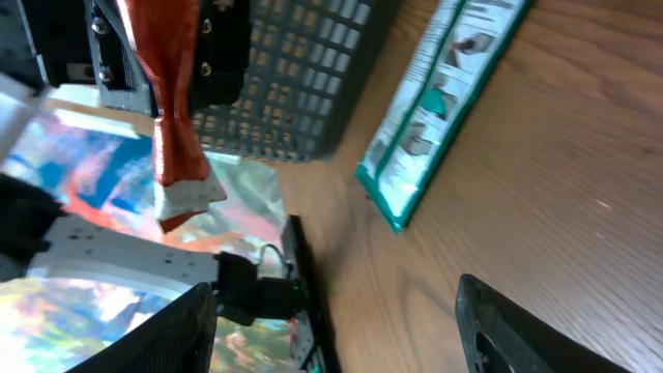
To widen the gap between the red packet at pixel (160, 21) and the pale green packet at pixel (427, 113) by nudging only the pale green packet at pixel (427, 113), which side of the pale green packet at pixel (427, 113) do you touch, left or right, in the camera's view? left
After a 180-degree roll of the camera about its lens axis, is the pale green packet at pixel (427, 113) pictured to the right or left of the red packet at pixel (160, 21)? left
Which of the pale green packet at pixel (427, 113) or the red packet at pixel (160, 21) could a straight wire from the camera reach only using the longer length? the pale green packet
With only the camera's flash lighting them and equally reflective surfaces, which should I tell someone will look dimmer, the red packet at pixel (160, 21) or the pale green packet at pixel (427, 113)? the pale green packet
